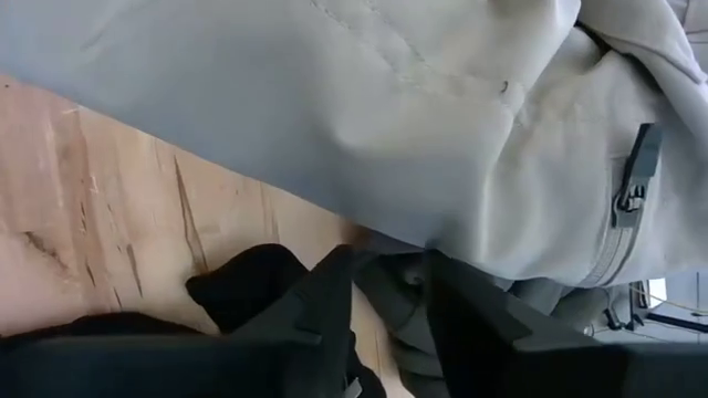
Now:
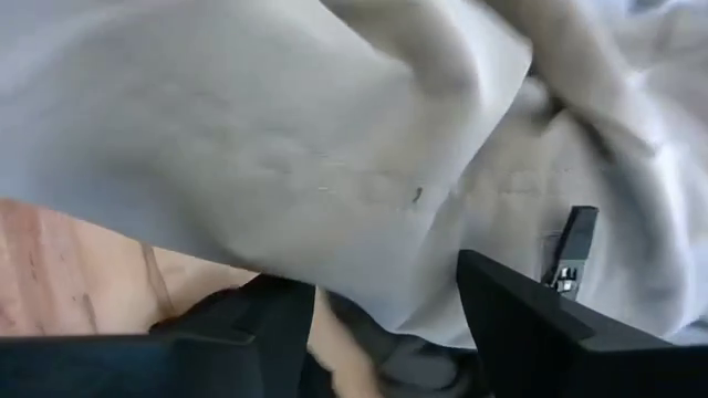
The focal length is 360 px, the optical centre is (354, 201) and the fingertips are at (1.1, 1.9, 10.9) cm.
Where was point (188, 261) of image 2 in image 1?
[225, 220]
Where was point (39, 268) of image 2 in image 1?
[89, 217]
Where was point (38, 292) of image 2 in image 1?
[87, 240]
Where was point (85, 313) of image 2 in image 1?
[129, 262]
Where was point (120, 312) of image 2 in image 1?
[159, 265]
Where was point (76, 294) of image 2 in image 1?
[121, 244]
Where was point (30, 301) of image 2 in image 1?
[81, 248]
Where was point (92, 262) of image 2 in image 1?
[136, 215]
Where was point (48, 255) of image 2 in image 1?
[97, 204]
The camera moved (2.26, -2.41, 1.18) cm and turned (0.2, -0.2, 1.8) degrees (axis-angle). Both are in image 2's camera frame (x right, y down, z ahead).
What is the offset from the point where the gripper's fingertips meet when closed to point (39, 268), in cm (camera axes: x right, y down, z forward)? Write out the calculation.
In image 1: (89, 217)
Lens distortion: small
Without the rotation = (89, 217) rotated by (-0.2, 0.2, -1.8) degrees = (92, 226)
Shift in x = 92 − 39 = 53 px
Pixels from centre = 92 − 354 = -262 px
Depth = (focal length × move right − pixels from centre × move ahead) ÷ shift = (360 × 2.26 − (-262) × 1.18) ÷ 53 = (813.6 − (-309.16)) ÷ 53 = 1122.76 ÷ 53 = 21.2 cm
Right of the camera ≈ -18.9 cm
Down from the camera ≈ 3.9 cm
From the fingertips = (right, down, depth) − fingertips = (-18.9, 3.9, 21.2) − (1.1, 1.9, 10.9) = (-20.0, 2.0, 10.3) cm
If I closed now, would that point be between the fingertips? no
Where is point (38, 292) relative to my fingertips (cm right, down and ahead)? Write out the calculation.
In image 1: (87, 240)
Lens distortion: small
Without the rotation = (87, 240) rotated by (-0.2, 0.2, -1.8) degrees = (90, 250)
Shift in x = 90 − 38 = 52 px
Pixels from centre = 90 − 354 = -264 px
Depth = (focal length × move right − pixels from centre × move ahead) ÷ shift = (360 × 2.26 − (-264) × 1.18) ÷ 52 = (813.6 − (-311.52)) ÷ 52 = 1125.12 ÷ 52 = 21.6 cm
Right of the camera ≈ -19.2 cm
Down from the camera ≈ 5.5 cm
From the fingertips = (right, down, depth) − fingertips = (-19.2, 5.5, 21.6) − (1.1, 1.9, 10.9) = (-20.3, 3.6, 10.7) cm
If I closed now, would that point be between the fingertips? no
